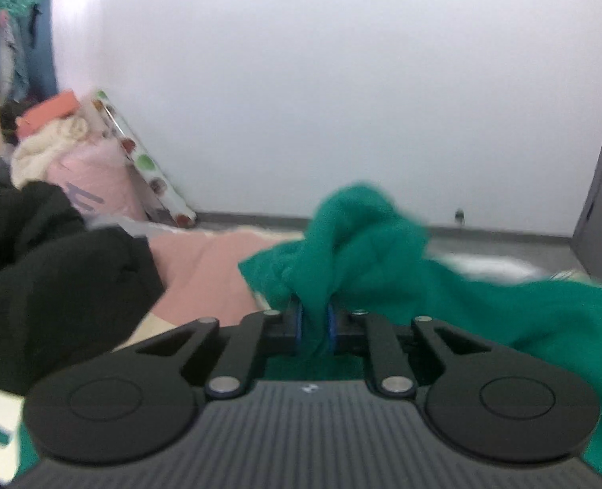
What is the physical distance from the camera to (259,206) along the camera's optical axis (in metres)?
1.421

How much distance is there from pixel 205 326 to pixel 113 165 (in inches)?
54.06

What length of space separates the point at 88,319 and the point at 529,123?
4.982 ft

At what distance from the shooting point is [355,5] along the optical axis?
801 millimetres

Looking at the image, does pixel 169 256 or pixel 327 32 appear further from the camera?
pixel 327 32

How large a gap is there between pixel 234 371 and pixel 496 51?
52.38 inches

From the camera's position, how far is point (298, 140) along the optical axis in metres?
1.182

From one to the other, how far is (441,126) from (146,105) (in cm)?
135.0

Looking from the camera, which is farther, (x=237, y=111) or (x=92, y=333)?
(x=237, y=111)

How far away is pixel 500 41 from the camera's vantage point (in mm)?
754

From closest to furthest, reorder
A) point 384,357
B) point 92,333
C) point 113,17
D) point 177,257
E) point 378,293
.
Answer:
point 384,357
point 378,293
point 92,333
point 177,257
point 113,17

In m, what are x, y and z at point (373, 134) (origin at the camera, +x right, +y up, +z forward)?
(0.293, 0.442, 1.110)

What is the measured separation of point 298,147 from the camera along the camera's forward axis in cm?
120.5

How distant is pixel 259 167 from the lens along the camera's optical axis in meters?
1.292

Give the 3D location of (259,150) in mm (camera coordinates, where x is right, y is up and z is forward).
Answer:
(-186, 411, 1239)

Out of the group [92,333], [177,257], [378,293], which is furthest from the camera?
[177,257]

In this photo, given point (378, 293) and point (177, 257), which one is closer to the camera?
point (378, 293)

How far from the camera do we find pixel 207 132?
1.222m

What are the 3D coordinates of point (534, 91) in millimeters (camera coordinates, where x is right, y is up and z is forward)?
(994, 636, 827)

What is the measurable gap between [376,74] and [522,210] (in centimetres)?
96.8

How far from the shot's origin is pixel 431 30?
0.804 metres

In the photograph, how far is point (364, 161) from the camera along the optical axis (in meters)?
1.190

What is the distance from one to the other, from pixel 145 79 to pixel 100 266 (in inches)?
49.33
